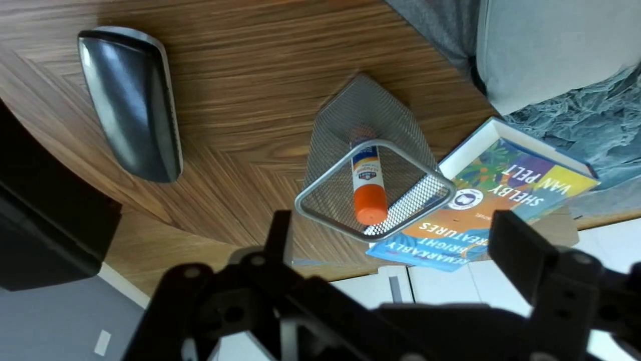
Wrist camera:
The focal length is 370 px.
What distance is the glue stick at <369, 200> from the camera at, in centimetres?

30.4cm

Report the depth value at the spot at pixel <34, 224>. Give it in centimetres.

129.1cm

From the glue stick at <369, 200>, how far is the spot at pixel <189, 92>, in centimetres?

18.7cm

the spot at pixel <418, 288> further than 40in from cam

yes

